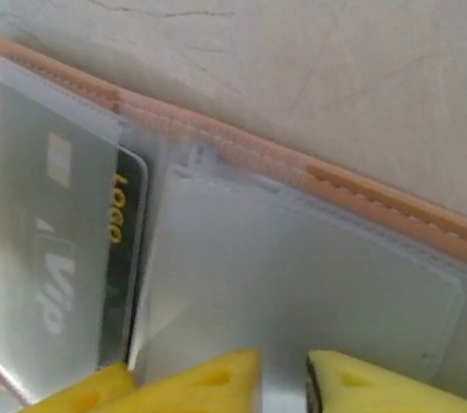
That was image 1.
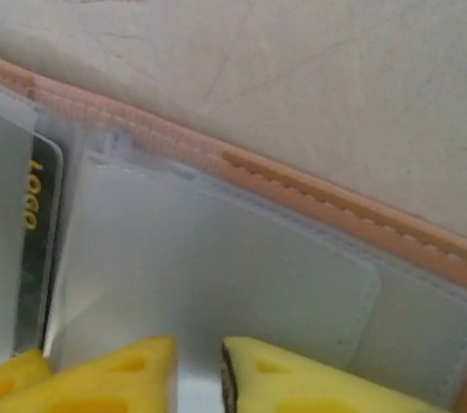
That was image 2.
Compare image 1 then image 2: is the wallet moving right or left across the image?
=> left
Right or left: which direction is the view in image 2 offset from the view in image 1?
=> right
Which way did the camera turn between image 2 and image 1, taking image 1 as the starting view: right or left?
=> right
